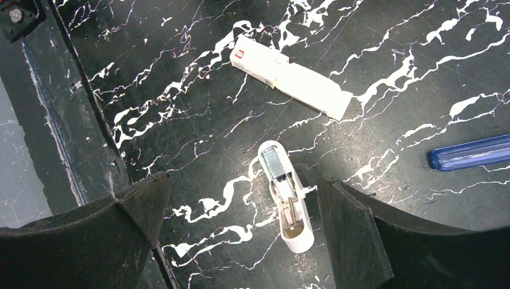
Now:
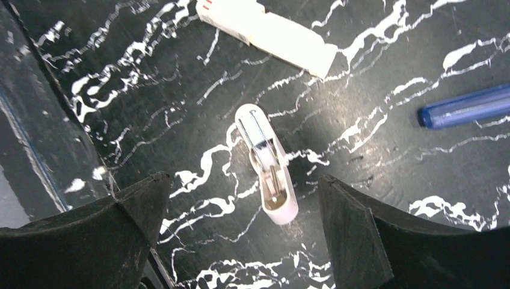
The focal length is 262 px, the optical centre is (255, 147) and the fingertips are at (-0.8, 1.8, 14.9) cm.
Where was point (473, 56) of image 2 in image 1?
[477, 106]
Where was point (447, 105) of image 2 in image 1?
[454, 150]
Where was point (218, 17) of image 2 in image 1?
[247, 64]
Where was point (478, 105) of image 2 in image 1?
[485, 151]
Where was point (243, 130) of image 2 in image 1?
[265, 163]
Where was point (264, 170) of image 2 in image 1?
[283, 202]
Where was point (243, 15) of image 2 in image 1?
[270, 64]
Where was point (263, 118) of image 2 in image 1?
[283, 154]
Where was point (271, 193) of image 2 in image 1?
[288, 223]
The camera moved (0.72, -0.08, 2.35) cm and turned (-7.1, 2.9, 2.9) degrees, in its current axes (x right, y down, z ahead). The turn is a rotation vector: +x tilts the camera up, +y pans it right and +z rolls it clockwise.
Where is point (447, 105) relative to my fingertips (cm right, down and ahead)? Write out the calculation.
Match in image 1: (454, 150)
Lens distortion: small, but the point shifts too little to triangulate reliably
Depth by eye ≈ 20.1 cm
Right of the camera ≈ 14.9 cm
Down from the camera ≈ -3.2 cm
From the fingertips = (right, down, depth) − fingertips = (14.9, -3.2, 20.1) − (-0.8, 1.8, 14.9) = (15.7, -5.0, 5.2) cm
If I closed now, would that point be between the fingertips? no
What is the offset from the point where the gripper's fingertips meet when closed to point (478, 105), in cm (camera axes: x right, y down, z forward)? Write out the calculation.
Match in image 1: (485, 151)
Lens distortion: small
Without the rotation = (485, 151) rotated by (7.1, -2.9, -2.9) degrees = (463, 108)
Disparity in x = 463 − 478 = -15 px
Pixels from centre = 463 − 255 = 208 px
Depth = (focal length × move right − pixels from centre × move ahead) / disparity = (262 × 0.72 − 208 × 2.35) / (-15) = (188.64 − 488.8) / (-15) = -300.16 / (-15) = 20.0 cm
Right of the camera ≈ 17.3 cm
Down from the camera ≈ -3.2 cm
From the fingertips = (right, down, depth) − fingertips = (17.3, -3.2, 20.0) − (-0.8, 1.8, 14.9) = (18.1, -5.0, 5.1) cm
If I closed now, would that point be between the fingertips? no
